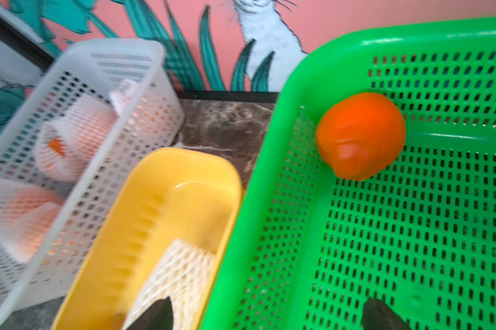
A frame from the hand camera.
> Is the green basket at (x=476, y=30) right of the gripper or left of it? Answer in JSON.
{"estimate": "right"}
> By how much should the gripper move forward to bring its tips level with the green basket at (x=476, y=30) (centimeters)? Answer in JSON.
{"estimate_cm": 13.3}
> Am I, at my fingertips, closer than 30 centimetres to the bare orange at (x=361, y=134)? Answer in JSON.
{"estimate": true}
